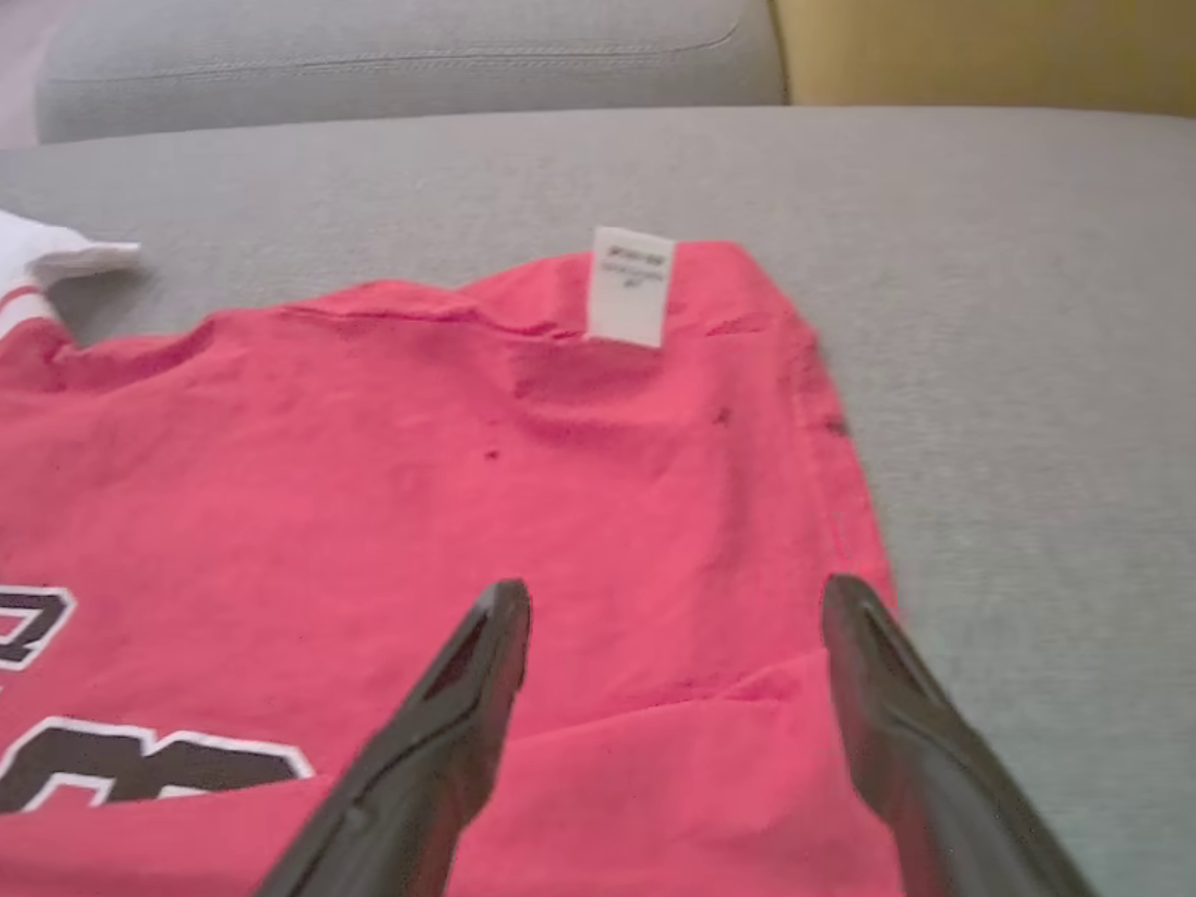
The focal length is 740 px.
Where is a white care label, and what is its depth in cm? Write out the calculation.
Position in the image: (631, 278)
Edges: (589, 281), (667, 292)
Span in the image = sqrt((667 - 589)**2 + (292 - 281)**2) = 79 px
Real span ~ 2.5 cm
Depth = focal length * real span / span in the image = 740 * 2.5 / 79 = 23.4 cm
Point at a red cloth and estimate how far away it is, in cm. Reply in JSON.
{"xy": [261, 481], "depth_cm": 21.1}
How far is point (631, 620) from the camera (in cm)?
18.9
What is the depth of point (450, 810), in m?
0.08
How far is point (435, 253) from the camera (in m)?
0.30
